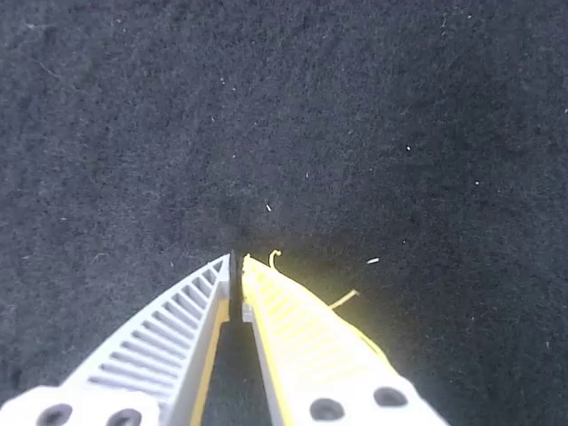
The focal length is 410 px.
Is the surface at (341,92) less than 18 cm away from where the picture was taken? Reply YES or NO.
YES.

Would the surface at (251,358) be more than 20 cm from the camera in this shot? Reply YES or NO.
NO.

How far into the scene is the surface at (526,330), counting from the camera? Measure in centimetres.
The surface at (526,330) lies at roughly 14.1 cm from the camera.

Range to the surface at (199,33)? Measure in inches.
The distance between the lens and the surface at (199,33) is 5.4 in.

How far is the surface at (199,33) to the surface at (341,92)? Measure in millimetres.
Between the surface at (199,33) and the surface at (341,92), the distance is 53 mm.

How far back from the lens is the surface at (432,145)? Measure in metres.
Relative to the camera, the surface at (432,145) sits at a depth of 0.142 m.

